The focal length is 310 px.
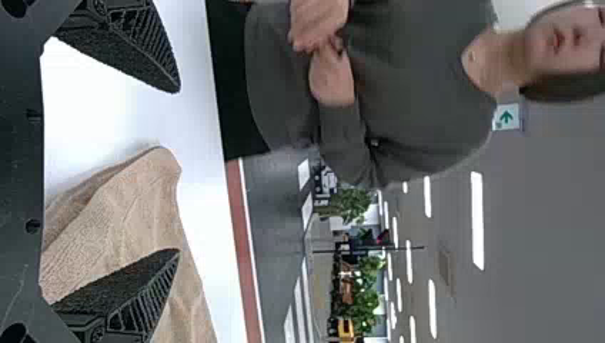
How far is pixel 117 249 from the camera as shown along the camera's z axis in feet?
1.016

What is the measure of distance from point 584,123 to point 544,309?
1723 millimetres

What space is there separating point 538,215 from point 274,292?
2999mm

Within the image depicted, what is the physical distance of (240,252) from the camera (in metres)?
2.909

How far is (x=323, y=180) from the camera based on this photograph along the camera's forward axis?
10095 millimetres

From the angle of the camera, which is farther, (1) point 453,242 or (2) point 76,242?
(1) point 453,242

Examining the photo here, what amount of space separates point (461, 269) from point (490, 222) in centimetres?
144.0

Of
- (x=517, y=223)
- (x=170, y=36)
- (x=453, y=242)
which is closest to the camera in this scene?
(x=170, y=36)

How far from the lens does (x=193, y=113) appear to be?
51.3 centimetres

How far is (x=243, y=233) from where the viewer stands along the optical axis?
304.0cm

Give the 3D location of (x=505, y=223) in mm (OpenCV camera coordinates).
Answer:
(2221, 584, 3350)

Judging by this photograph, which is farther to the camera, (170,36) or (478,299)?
(478,299)

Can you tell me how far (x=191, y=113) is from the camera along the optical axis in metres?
0.509

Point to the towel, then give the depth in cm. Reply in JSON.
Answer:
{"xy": [129, 220], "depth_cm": 33.0}

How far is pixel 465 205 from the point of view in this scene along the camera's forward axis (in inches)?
176.71

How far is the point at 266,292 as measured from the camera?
3610 mm

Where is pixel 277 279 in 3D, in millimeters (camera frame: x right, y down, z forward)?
(-337, 1461, 4134)

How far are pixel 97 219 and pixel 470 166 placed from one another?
4.667 m
